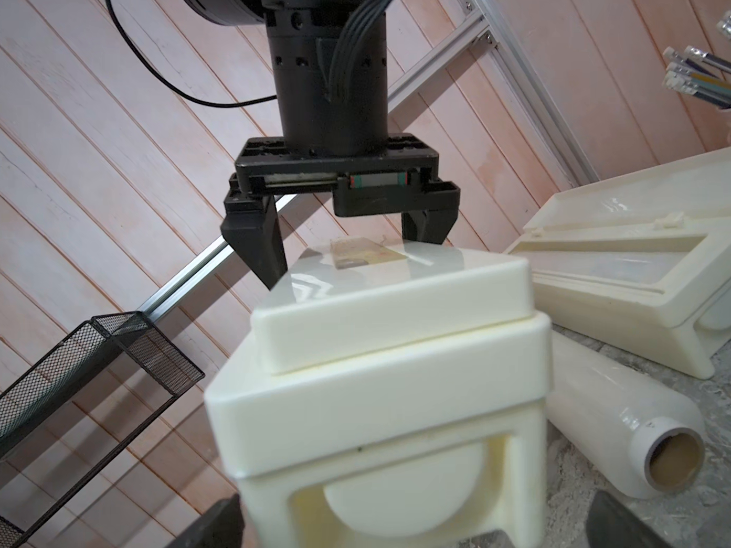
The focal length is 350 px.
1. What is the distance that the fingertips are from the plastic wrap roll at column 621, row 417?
17.3 centimetres
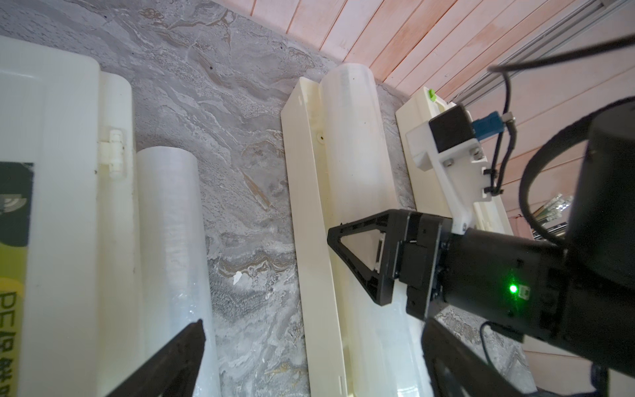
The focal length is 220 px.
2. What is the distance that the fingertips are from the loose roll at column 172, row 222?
13.8 centimetres
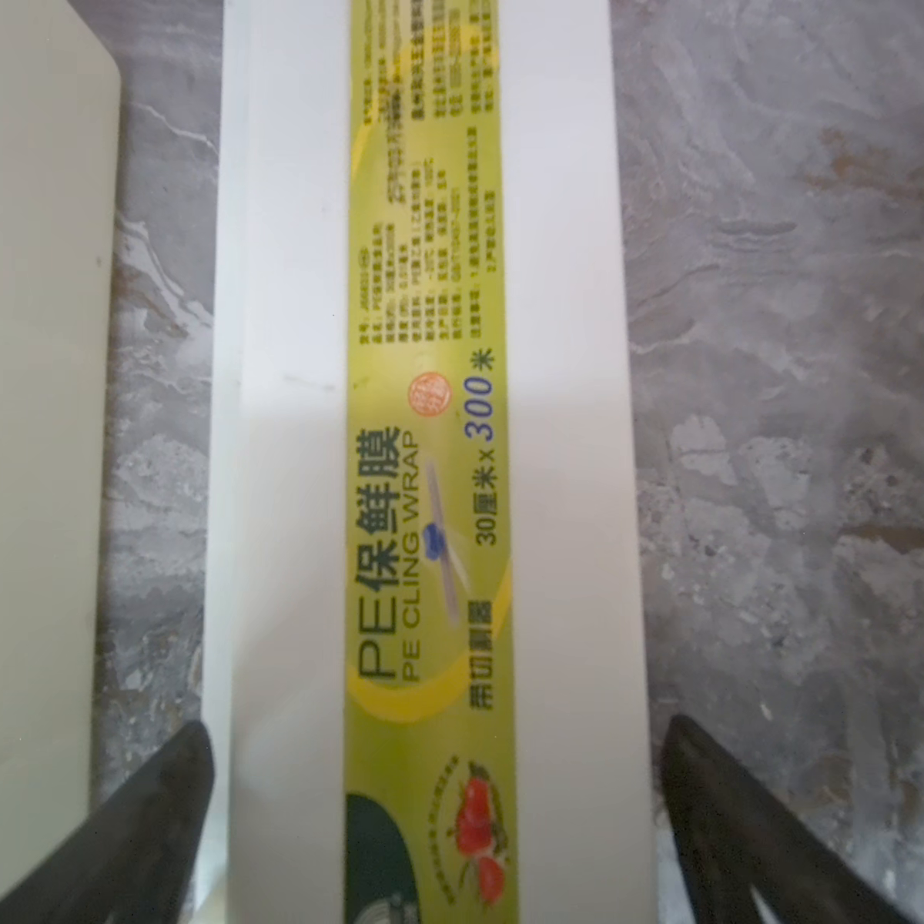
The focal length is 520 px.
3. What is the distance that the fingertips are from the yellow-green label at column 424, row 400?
6.0 centimetres
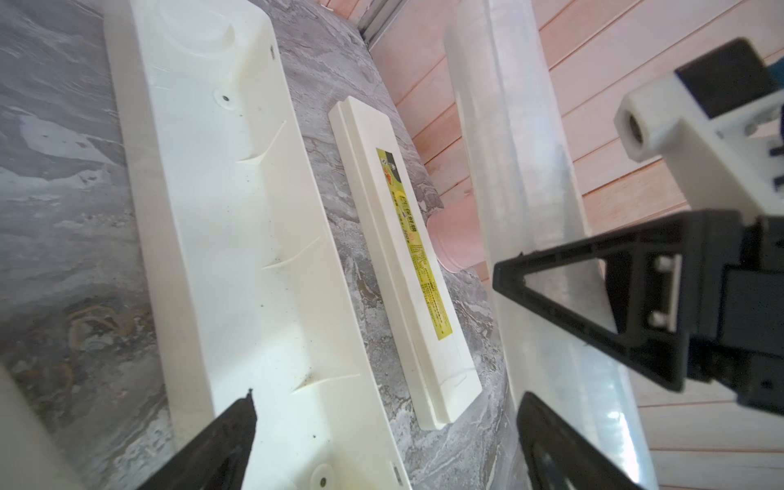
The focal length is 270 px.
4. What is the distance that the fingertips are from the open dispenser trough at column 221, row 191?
18.2 centimetres
